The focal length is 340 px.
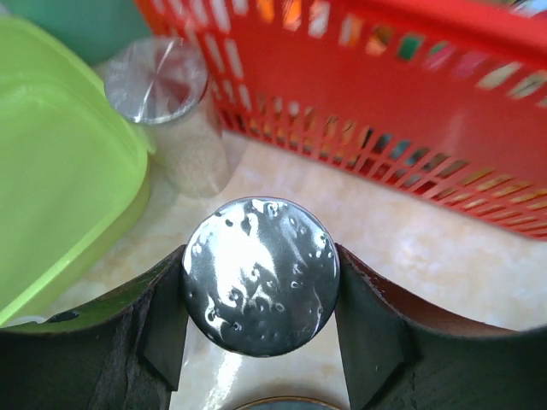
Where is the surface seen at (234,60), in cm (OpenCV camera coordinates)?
(-2.8, -10.7, 24.1)

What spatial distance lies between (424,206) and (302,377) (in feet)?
0.69

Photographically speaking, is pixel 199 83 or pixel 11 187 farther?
pixel 11 187

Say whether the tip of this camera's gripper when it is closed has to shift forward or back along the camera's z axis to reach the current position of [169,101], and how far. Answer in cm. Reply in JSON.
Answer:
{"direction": "forward", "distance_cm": 6.6}

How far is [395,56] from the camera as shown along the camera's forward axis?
0.18 metres

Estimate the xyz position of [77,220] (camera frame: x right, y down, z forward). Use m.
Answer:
(-0.203, 0.014, 0.344)

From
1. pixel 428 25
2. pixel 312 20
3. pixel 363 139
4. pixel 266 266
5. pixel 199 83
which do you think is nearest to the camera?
pixel 266 266

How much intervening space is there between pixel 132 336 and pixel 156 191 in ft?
0.98

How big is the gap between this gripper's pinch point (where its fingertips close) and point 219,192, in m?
0.22

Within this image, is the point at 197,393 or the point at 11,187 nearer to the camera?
the point at 197,393

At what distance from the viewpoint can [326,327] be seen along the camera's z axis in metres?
0.32

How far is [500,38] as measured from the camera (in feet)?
0.44

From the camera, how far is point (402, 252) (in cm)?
33.8

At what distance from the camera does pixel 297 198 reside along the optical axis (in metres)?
0.36

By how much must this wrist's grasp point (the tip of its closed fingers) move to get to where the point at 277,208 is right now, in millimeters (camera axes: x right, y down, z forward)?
(5, -20, -27)

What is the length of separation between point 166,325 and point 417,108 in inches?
7.64

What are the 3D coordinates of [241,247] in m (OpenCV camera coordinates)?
(-0.011, 0.014, 0.119)

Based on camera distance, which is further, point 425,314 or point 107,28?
point 107,28

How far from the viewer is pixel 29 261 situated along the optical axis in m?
0.33

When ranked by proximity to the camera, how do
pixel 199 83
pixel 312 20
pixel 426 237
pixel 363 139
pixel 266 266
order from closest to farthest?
pixel 266 266, pixel 312 20, pixel 199 83, pixel 363 139, pixel 426 237

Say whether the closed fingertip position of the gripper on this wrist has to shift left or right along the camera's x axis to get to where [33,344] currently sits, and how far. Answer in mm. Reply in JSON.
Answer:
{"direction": "left", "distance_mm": 29}

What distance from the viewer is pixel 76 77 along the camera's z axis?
332 mm

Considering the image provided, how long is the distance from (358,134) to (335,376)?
0.706 ft

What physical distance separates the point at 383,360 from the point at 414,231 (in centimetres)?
28.7

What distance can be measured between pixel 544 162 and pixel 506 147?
0.03 m

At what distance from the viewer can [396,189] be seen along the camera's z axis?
34.9 cm

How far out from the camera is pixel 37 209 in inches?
13.73
